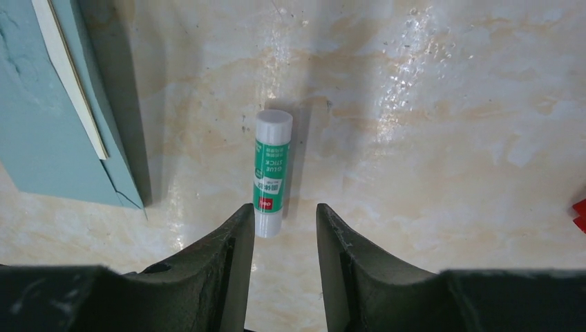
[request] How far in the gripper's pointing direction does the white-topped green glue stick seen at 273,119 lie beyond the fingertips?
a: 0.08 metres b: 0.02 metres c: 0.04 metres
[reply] c
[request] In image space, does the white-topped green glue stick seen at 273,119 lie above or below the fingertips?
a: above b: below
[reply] a
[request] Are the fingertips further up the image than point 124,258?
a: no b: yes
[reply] b
